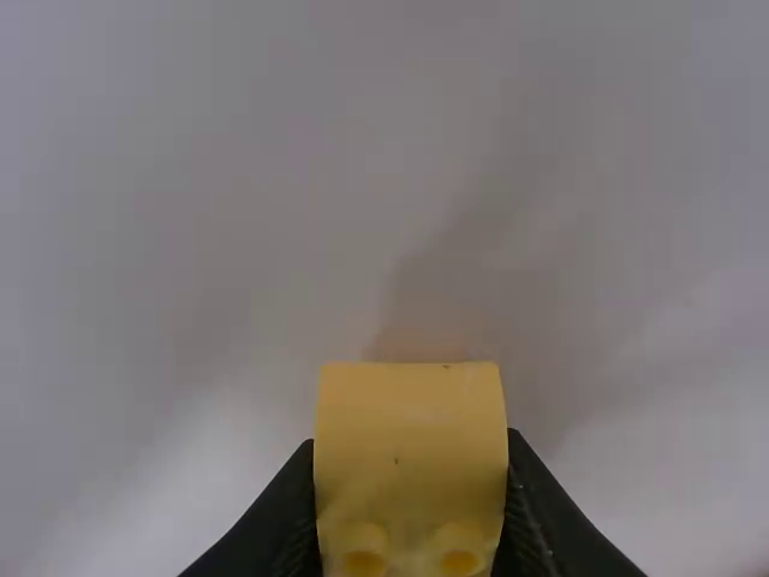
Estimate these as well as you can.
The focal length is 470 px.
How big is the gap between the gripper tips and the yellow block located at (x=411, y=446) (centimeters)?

1.9

